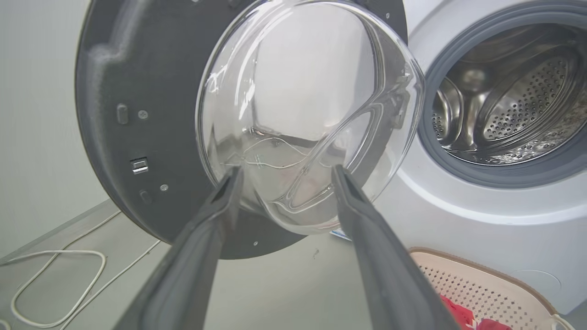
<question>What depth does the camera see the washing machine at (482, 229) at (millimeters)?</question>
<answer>approx. 501 mm</answer>
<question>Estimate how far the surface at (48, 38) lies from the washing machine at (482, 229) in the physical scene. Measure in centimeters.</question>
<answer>approx. 129.3 cm</answer>
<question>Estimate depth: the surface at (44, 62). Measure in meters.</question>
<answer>approx. 0.658 m</answer>
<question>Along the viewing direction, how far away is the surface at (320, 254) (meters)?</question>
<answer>approx. 0.696 m</answer>
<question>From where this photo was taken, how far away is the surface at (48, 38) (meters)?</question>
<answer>approx. 0.642 m</answer>
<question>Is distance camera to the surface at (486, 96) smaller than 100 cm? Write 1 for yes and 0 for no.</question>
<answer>1</answer>
